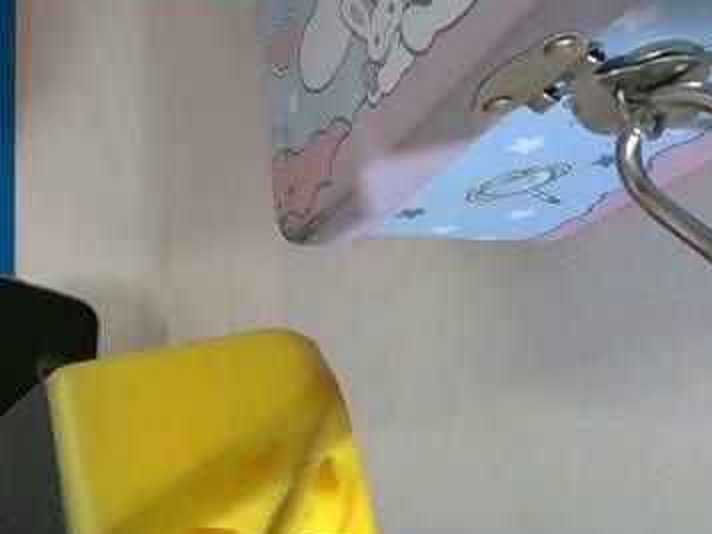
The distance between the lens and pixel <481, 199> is 172 mm.
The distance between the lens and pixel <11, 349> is 176 mm.
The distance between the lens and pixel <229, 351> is 107 mm.
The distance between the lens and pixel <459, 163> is 150 mm.
